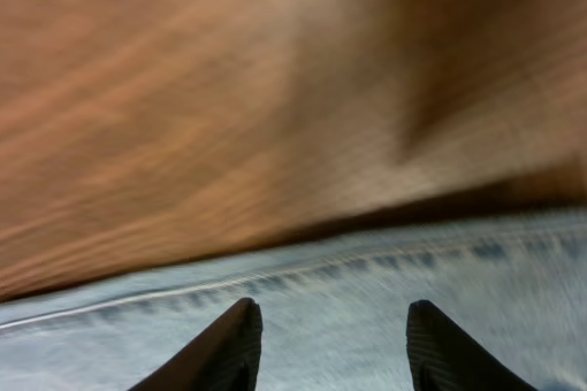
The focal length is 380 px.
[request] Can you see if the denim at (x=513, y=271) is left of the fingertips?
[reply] no
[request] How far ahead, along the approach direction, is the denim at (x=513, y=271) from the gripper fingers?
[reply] 0.037 meters
